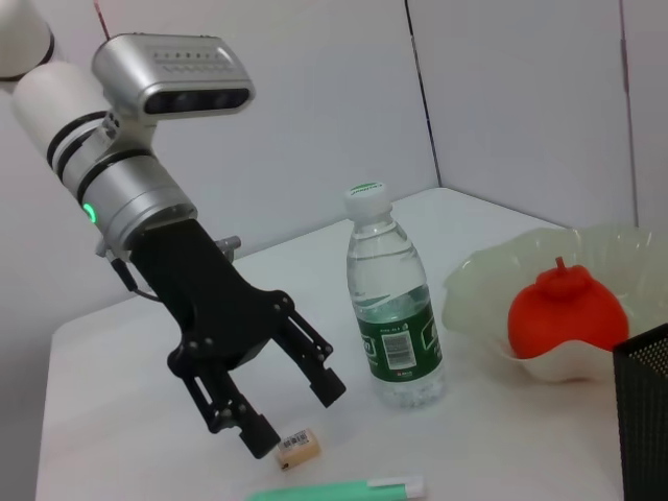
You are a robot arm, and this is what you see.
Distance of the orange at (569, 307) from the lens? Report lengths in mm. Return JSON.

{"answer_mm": 476}

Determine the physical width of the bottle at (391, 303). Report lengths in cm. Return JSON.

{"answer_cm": 5.9}

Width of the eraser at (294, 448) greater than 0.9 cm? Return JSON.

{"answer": true}

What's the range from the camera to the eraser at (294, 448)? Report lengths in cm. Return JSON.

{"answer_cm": 47.0}

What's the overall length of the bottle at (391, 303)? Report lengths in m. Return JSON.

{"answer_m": 0.180}

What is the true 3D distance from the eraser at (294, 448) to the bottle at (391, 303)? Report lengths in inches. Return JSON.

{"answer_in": 5.1}

